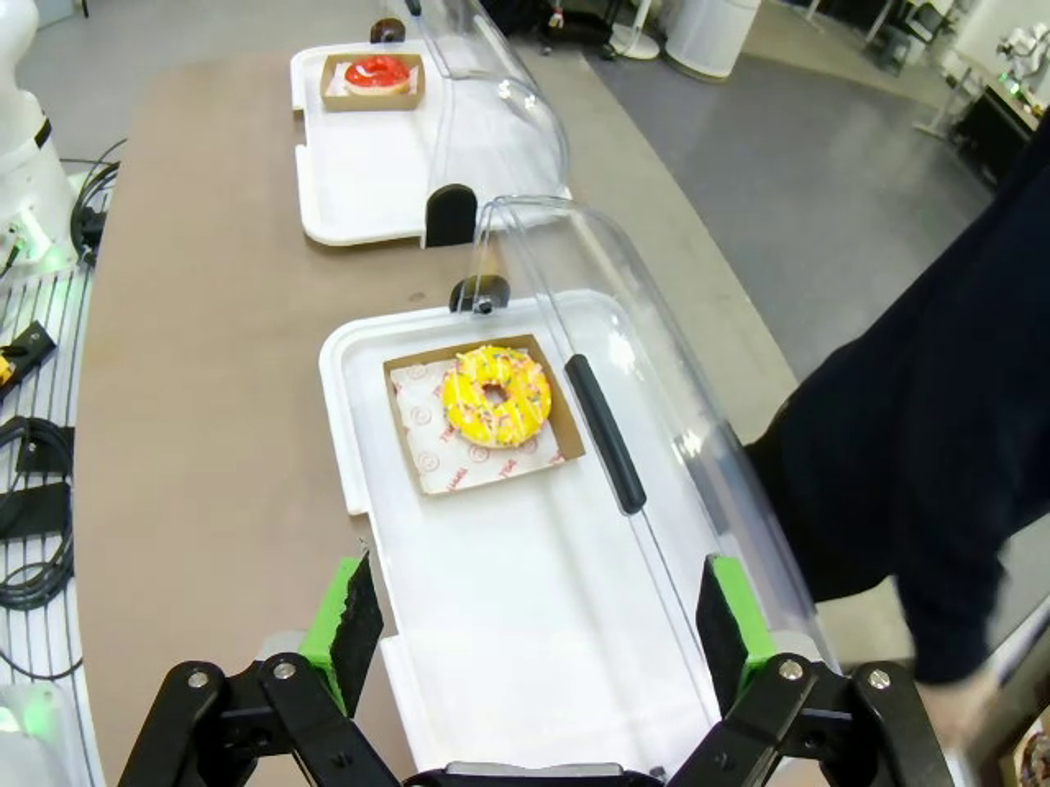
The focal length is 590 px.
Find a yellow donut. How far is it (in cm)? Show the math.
Pixel: (504, 425)
Edge pixels: (442, 396), (550, 396)
Span in pixels = 550 - 442 = 108 px
True span ≈ 9.2 cm
Distance = focal length × true span / span in pixels = 590 × 9.2 / 108 = 50.3 cm
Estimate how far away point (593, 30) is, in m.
2.70
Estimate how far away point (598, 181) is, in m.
2.17
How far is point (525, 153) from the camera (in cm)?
60.5
